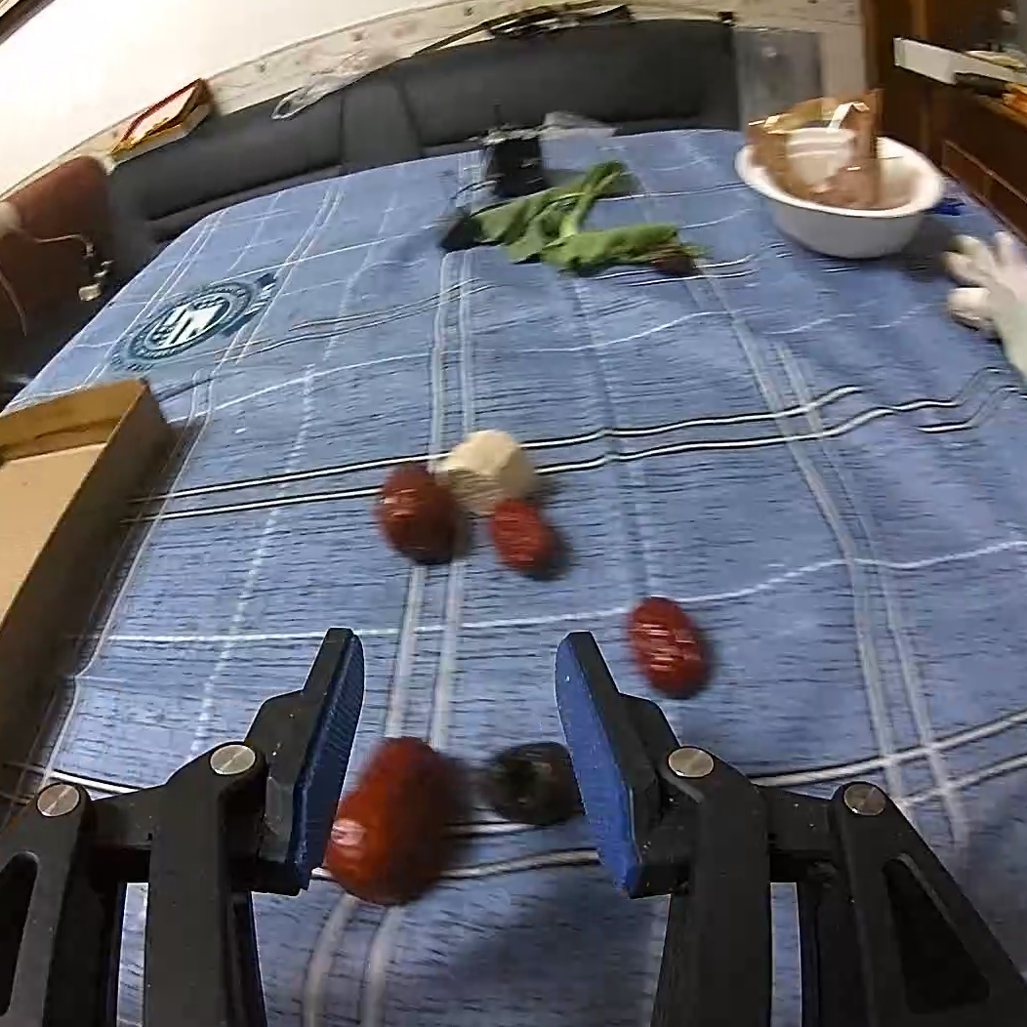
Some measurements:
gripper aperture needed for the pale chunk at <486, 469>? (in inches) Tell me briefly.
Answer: Edge to edge, the pale chunk at <486, 469> spans 1.2 in.
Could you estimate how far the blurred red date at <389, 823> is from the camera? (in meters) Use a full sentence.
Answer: From the lens, the blurred red date at <389, 823> is about 0.132 m away.
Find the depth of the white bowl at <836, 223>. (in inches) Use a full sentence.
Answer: The white bowl at <836, 223> appears at a camera distance of 11.3 in.
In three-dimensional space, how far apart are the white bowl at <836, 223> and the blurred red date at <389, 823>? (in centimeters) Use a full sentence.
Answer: A straight line from the white bowl at <836, 223> to the blurred red date at <389, 823> would be 38.2 cm long.
